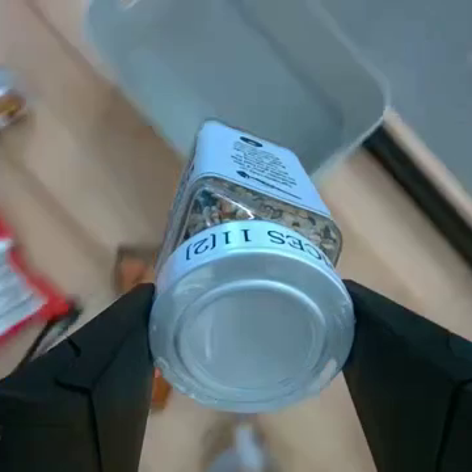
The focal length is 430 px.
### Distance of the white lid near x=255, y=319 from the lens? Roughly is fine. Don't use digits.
Ninety millimetres.

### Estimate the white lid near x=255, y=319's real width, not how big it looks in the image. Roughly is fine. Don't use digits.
Forty-three millimetres.

